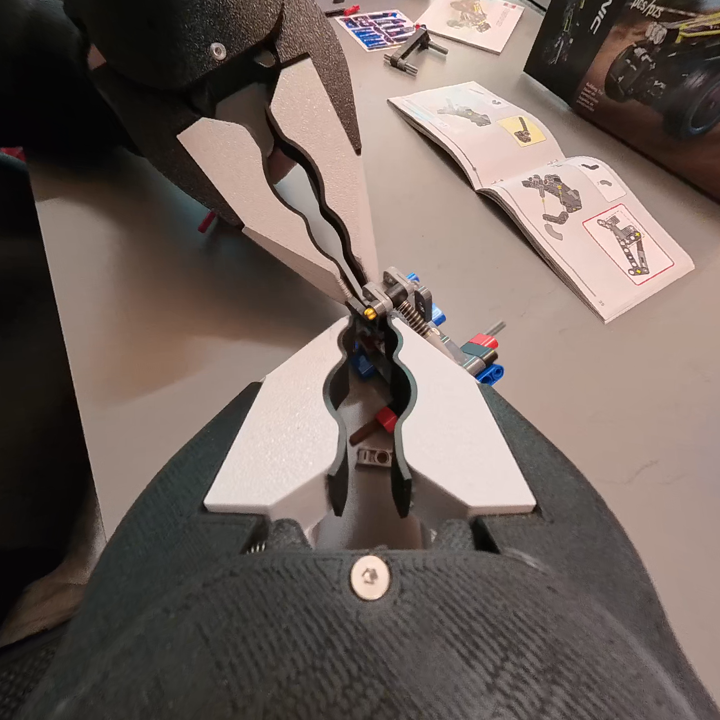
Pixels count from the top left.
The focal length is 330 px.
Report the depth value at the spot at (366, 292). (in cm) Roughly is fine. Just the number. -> 14
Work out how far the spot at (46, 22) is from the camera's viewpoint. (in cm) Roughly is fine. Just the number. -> 18
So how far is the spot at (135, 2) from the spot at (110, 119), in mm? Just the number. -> 121
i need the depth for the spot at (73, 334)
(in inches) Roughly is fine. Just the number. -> 7
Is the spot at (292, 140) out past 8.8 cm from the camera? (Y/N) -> Y
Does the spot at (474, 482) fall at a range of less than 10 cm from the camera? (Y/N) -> Y
